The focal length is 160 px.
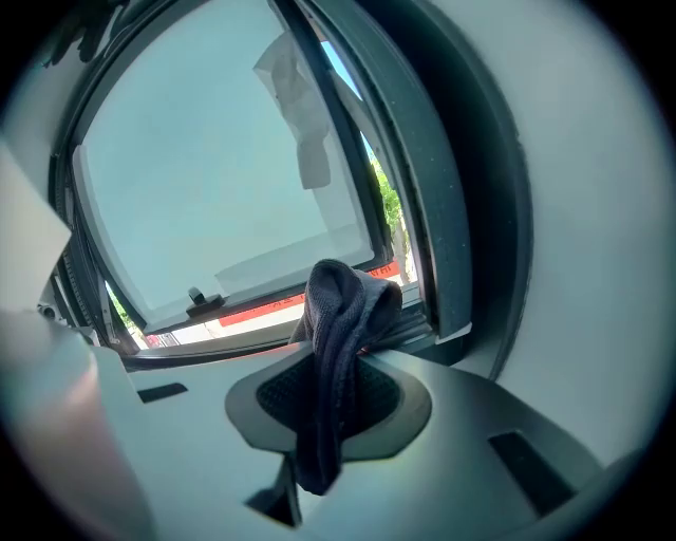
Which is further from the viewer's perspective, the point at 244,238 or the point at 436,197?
the point at 244,238

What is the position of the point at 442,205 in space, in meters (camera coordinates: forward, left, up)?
(0.075, -0.058, 0.034)

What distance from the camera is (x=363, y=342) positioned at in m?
0.09

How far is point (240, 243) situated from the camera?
278 millimetres

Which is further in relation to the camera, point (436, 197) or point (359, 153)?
point (359, 153)

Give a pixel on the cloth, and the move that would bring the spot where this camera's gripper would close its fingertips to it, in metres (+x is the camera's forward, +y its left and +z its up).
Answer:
(339, 306), offset (-0.015, -0.009, 0.029)

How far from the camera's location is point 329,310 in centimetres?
8.9

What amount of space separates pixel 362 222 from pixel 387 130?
0.16 metres

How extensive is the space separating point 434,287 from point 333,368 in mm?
80

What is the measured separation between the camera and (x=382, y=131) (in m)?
0.08

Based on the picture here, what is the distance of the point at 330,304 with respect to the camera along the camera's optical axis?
0.09m

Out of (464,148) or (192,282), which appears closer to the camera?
(464,148)

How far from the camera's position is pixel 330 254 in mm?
295

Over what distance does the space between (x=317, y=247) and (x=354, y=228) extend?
7.5 cm

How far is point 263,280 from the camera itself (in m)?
0.31

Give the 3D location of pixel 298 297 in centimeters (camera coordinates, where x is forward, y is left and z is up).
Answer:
(29.0, 7.0, -5.7)

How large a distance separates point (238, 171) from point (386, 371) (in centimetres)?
32.8

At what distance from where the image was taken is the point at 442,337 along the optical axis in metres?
0.10
